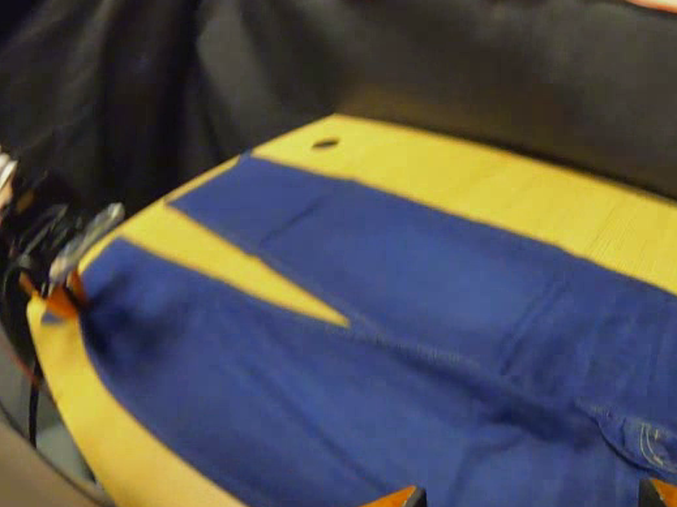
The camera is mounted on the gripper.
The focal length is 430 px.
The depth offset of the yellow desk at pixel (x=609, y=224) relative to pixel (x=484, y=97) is -6.5 inches.
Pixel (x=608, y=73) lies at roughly 18.3 inches from the camera.
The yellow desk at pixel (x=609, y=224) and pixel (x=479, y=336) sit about 11.6 inches from each other.
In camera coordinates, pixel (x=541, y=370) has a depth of 11.4 inches.
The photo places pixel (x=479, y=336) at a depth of 13.5 inches.
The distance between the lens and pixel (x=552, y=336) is 12.6 inches.
